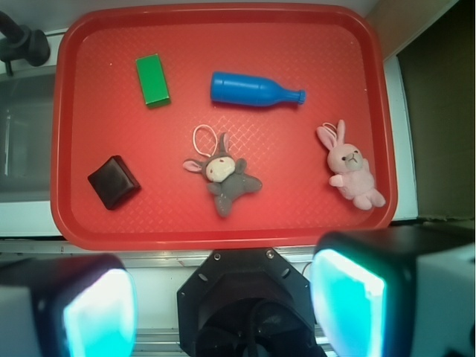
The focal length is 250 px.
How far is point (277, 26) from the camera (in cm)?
31.9
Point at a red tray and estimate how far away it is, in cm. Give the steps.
Pixel: (223, 231)
Opposite edges: (53, 131), (389, 120)
Apparent size = sqrt((389 - 53)^2 + (131 - 120)^2) = 336 px
Physical size ≈ 41.9 cm
Depth = focal length * physical size / apparent size = 250 * 41.9 / 336 = 31.2 cm
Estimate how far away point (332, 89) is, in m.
0.315
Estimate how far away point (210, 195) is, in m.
0.298
